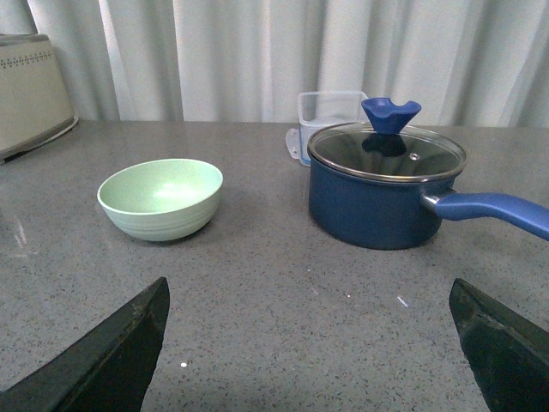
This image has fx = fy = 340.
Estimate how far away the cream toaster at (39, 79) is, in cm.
61.6
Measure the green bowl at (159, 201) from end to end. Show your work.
Physical size ≈ 12.3 cm
Edge pixels: (98, 199), (220, 199)
Size in the image = 220 − 98 = 122 px
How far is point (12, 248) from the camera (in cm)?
36.5
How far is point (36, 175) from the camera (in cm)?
52.7
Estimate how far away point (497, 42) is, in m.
0.684
